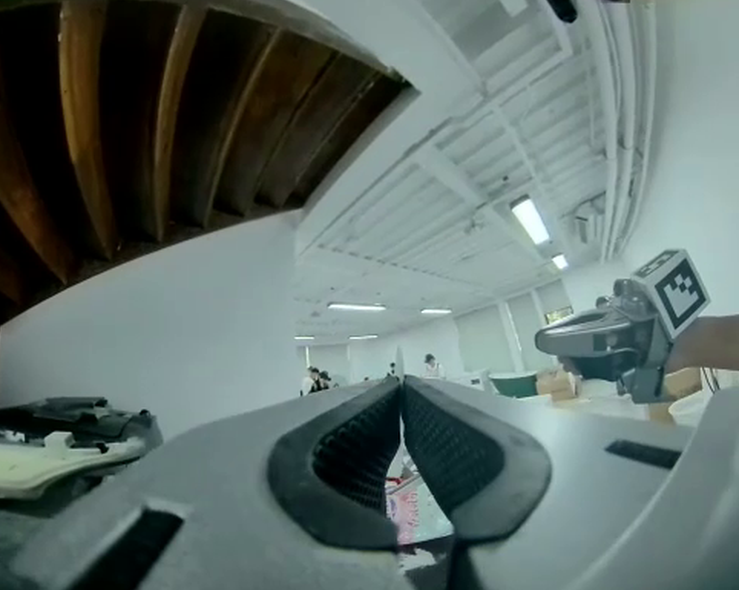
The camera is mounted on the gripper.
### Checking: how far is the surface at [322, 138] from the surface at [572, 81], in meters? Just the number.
1.73

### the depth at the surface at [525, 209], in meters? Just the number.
1.66

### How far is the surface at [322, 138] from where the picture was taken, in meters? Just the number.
1.09

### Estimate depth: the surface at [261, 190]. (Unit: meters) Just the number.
1.41

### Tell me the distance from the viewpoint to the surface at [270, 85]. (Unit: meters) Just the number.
0.66

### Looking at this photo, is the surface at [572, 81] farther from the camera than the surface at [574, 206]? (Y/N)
N.

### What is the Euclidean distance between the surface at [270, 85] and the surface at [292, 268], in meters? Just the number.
1.22

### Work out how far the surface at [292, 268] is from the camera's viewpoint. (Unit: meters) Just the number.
1.70

